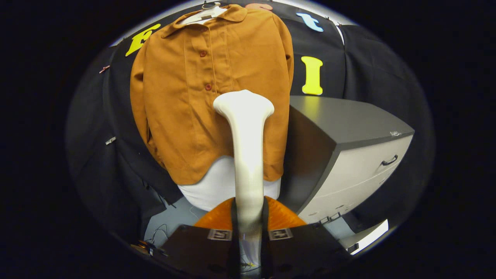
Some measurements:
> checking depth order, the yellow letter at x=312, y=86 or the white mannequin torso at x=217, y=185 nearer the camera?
the white mannequin torso
